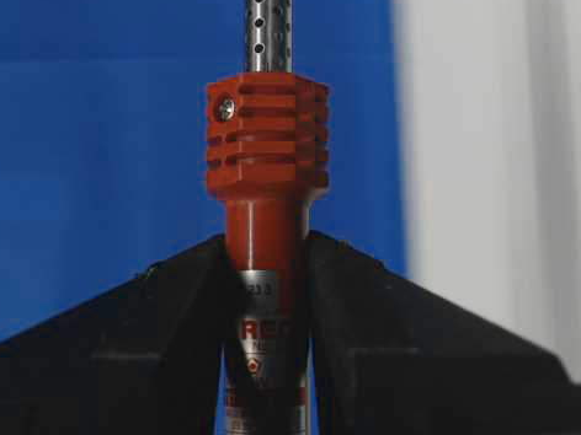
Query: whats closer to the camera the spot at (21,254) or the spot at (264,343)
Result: The spot at (264,343)
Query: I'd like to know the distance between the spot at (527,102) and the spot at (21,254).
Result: About 0.180 m
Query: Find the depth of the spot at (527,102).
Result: About 0.265 m
